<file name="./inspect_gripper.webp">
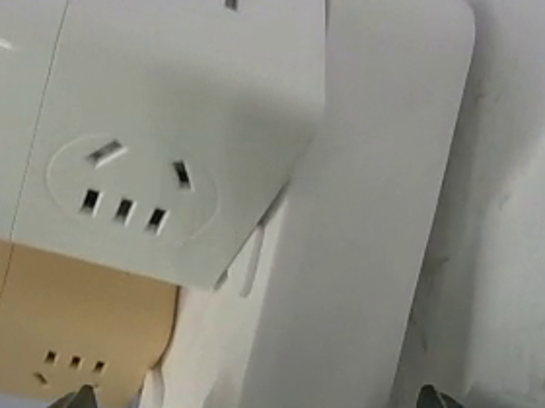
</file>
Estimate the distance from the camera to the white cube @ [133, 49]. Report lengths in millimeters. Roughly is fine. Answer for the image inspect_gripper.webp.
124 mm
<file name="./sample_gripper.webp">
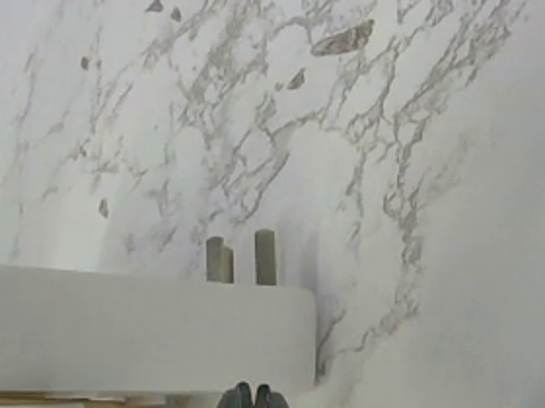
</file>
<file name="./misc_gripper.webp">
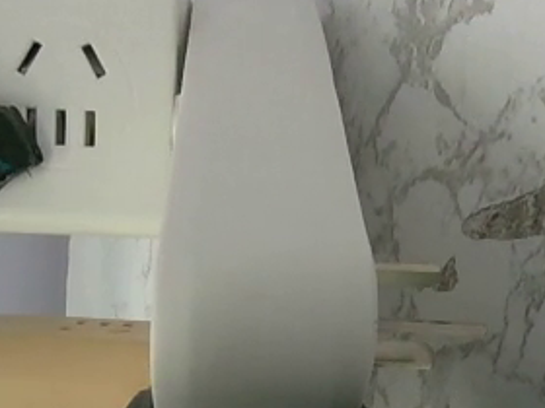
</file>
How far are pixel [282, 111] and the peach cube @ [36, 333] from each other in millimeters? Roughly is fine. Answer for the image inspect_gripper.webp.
94 mm
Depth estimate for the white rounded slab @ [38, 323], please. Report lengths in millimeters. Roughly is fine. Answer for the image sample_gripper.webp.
181 mm
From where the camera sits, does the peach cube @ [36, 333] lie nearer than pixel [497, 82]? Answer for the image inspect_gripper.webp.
no
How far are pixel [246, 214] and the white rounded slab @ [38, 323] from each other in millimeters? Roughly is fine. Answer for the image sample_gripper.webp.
104 mm
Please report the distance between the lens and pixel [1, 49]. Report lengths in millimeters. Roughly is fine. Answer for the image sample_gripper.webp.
485 mm
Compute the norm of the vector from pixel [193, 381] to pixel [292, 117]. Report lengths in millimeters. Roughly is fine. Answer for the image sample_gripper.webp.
102 mm
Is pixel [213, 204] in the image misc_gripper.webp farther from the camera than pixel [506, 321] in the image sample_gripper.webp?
no
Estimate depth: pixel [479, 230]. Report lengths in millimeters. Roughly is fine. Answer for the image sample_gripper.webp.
196 mm
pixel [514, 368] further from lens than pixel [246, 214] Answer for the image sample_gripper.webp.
no
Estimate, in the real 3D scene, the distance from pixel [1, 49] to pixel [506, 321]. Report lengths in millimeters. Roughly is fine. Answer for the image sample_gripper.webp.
396 mm
